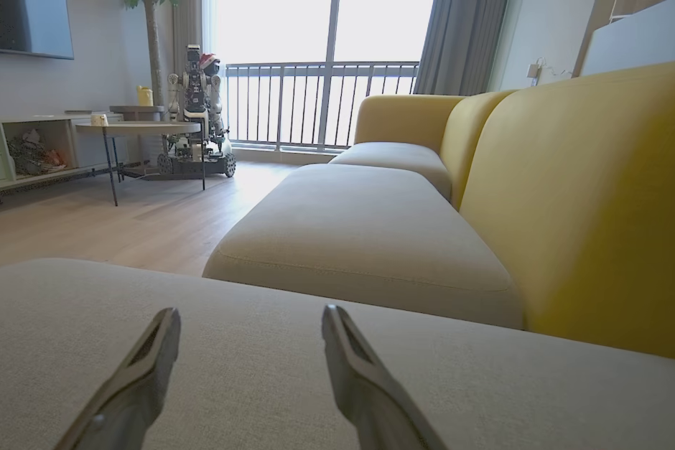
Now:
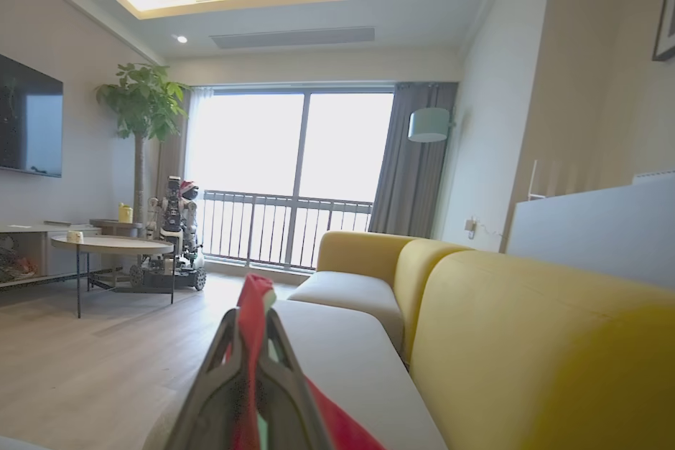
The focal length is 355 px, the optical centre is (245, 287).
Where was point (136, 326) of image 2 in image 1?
[172, 209]
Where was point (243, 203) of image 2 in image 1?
[269, 76]
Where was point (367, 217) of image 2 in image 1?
[412, 80]
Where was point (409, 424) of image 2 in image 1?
[462, 242]
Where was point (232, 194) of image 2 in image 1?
[257, 67]
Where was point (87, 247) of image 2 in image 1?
[114, 130]
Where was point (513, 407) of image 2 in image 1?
[580, 201]
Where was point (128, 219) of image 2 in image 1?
[149, 103]
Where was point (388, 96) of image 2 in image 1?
out of view
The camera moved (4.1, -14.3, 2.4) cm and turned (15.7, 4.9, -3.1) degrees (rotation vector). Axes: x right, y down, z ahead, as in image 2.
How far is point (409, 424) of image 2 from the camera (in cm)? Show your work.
Match in image 1: (462, 242)
Lens distortion: small
With the camera's turn undone = (462, 242) rotated by (-15.7, -4.9, 3.1) degrees = (423, 350)
Shift in y = 350 − 424 = -74 px
Pixels from centre = 350 − 287 = 63 px
Depth = (focal length × move down − pixels from centre × move ahead) / shift = (355 × (-14.3) − 63 × 2.4) / (-74) = (-5076.5 − 151.2) / (-74) = -5227.7 / (-74) = 70.6 cm
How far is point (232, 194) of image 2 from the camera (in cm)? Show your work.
Match in image 1: (257, 67)
Lens distortion: small
With the camera's turn undone = (257, 67) rotated by (-15.7, -4.9, 3.1) degrees = (235, 185)
Shift in y = 185 − 194 = -9 px, too small to triangulate
Estimated depth ≈ 426.6 cm
